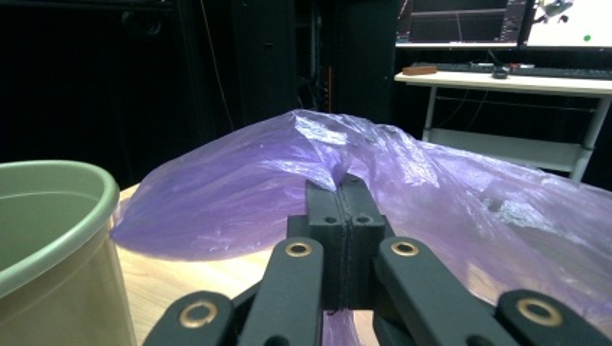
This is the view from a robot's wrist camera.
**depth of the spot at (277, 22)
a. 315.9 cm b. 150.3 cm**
b

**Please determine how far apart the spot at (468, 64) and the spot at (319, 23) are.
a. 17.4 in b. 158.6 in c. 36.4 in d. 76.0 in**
c

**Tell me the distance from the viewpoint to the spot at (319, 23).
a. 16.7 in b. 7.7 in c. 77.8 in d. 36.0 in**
c

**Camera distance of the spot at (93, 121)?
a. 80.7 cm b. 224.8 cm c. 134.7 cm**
c

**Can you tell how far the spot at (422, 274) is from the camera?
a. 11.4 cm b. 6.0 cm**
b

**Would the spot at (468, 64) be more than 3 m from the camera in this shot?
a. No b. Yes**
a

